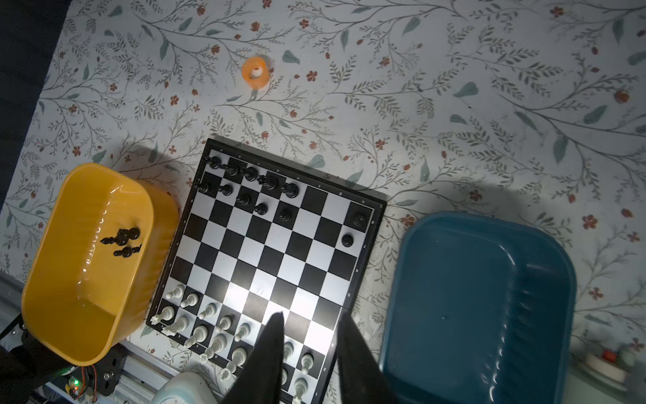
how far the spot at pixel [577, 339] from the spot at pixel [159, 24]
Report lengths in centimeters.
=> 74.4 centimeters
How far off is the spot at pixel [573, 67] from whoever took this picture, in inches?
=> 11.3 inches
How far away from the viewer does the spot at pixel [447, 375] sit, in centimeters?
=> 28.5 centimeters
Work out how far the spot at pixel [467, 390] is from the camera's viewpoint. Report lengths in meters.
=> 0.280 meters
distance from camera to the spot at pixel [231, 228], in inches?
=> 13.1 inches
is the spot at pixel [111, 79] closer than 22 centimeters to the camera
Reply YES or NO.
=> NO
